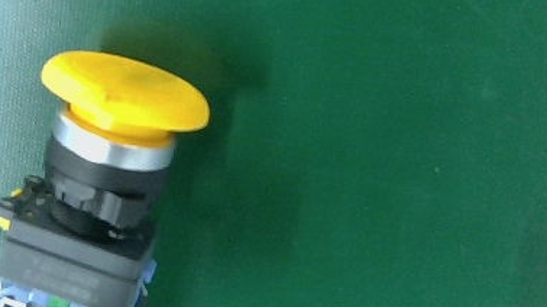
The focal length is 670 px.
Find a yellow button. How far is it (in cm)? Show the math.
Position in the image: (132, 99)
Endpoints: (42, 77), (207, 119)
Span in the image = √((207 - 42)² + (119 - 77)²) = 170 px
True span ≈ 3.9 cm
Depth = focal length · true span / span in the image = 670 · 3.9 / 170 = 15.4 cm
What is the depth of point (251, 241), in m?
0.179
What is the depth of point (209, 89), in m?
0.172
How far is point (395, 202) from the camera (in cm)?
17.3
